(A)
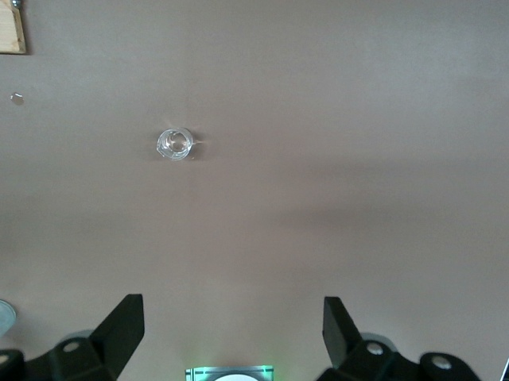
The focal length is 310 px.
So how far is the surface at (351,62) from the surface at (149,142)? 36.3cm
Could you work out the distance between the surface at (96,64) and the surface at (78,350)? 49.6cm
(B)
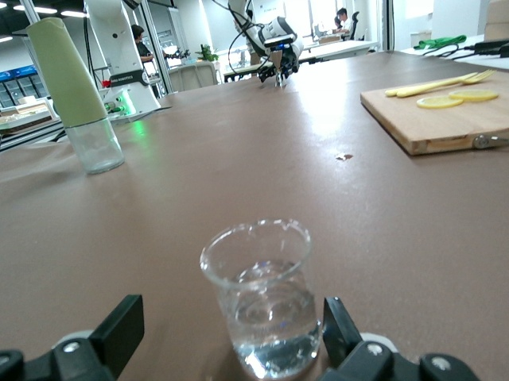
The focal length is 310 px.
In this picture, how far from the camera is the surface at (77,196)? 43.6cm
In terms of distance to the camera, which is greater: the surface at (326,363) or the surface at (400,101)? the surface at (400,101)
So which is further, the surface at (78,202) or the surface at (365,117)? the surface at (365,117)
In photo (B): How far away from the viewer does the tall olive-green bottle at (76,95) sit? 47.2cm
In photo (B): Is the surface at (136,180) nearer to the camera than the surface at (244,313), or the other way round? the surface at (244,313)
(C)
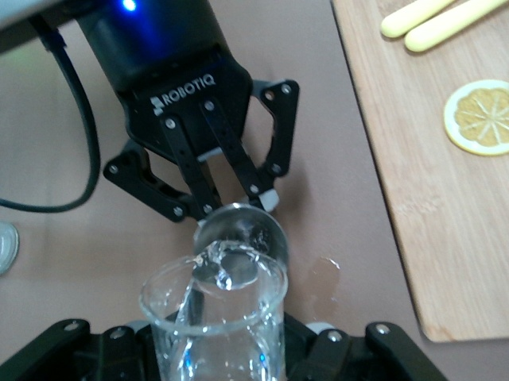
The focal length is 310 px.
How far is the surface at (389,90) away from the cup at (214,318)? 22.9cm
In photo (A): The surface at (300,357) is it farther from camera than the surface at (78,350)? yes
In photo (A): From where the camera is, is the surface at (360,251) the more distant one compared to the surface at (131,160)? yes
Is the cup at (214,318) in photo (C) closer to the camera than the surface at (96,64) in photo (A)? yes
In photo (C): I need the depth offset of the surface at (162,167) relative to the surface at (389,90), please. 8.5cm
